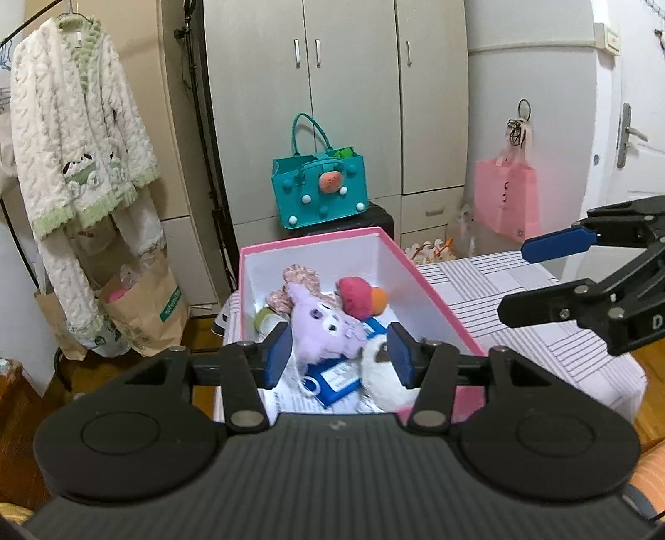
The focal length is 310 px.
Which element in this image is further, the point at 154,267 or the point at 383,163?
the point at 383,163

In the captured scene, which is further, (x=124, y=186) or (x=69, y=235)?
(x=124, y=186)

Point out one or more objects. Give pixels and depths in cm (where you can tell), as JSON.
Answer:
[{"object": "purple plush", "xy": [322, 328], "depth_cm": 30.4}, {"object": "teal bag", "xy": [320, 187], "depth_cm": 90.5}, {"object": "pink box", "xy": [428, 287], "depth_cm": 31.7}, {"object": "pink bag", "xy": [507, 200], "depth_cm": 96.7}, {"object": "cream robe", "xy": [79, 137]}]

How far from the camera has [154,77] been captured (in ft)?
2.714

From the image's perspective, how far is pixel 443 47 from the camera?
3.192ft

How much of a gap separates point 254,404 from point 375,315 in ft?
1.250

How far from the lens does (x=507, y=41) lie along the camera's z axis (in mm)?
805

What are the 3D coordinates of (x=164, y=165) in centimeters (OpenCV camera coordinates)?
(-64.1, -34.1, 100.2)

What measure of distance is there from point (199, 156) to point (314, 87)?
57.2cm

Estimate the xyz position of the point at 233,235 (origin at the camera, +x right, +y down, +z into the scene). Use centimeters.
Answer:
(-40.5, -8.4, 118.7)

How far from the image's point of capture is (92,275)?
41.09 inches

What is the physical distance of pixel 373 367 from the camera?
28.6 centimetres

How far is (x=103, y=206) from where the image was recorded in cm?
66.6

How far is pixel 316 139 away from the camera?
1028mm

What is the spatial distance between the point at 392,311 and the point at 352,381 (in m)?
0.143

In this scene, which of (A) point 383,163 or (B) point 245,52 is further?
(A) point 383,163

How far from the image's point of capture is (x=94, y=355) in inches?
43.54

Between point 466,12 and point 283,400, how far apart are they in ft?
4.957
